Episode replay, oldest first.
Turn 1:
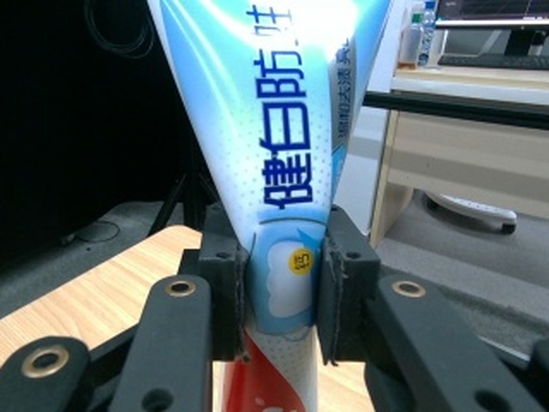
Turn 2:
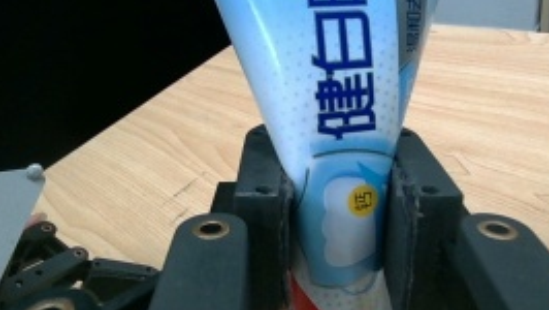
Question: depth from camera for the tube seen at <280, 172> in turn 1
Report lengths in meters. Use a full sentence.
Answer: Looking through the camera, the tube seen at <280, 172> in turn 1 is about 0.08 metres away.

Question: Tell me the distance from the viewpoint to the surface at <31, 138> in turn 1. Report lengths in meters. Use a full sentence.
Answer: Relative to the camera, the surface at <31, 138> in turn 1 sits at a depth of 1.24 metres.

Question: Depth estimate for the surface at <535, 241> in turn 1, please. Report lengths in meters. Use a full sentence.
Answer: The depth of the surface at <535, 241> in turn 1 is 1.68 metres.

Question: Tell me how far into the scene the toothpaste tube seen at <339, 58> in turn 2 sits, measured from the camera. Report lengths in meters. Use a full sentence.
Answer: By my estimate, the toothpaste tube seen at <339, 58> in turn 2 is 0.08 metres from the camera.

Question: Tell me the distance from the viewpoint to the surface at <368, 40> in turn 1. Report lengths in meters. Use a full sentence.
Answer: By my estimate, the surface at <368, 40> in turn 1 is 0.09 metres from the camera.

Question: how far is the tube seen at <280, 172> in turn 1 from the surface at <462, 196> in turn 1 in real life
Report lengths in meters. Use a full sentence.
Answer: From the surface at <462, 196> in turn 1 to the tube seen at <280, 172> in turn 1 it is 1.41 metres.

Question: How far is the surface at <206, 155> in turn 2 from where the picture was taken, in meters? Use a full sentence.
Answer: Along the camera's viewing axis, the surface at <206, 155> in turn 2 is 0.35 metres out.

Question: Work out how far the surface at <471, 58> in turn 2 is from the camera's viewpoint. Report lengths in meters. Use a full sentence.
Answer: From the lens, the surface at <471, 58> in turn 2 is about 0.36 metres away.

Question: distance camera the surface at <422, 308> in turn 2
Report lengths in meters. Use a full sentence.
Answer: The surface at <422, 308> in turn 2 sits 0.08 metres from the camera.

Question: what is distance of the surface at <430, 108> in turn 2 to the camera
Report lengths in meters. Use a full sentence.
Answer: The estimated depth of the surface at <430, 108> in turn 2 from the camera is 0.32 metres.

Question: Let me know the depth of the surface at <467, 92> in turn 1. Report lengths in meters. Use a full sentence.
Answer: The surface at <467, 92> in turn 1 sits 1.16 metres from the camera.

